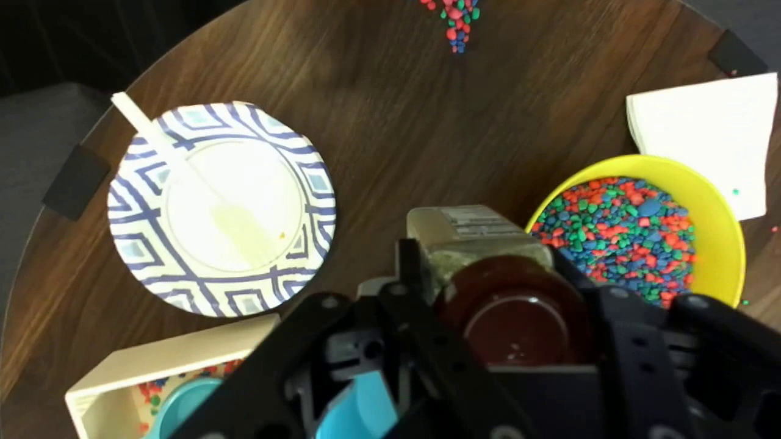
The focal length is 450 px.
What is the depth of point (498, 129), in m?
0.358
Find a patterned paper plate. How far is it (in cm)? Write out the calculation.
Position in the image: (256, 159)
Edge pixels: (165, 301), (277, 120)
Size in pixels = sqrt((277 - 165)^2 + (301 - 120)^2) = 213 px
Actual size: about 14.8 cm
Distance = focal length * actual size / size in pixels = 450 * 14.8 / 213 = 31.3 cm
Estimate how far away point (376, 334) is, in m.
0.117
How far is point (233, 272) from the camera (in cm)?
34.3
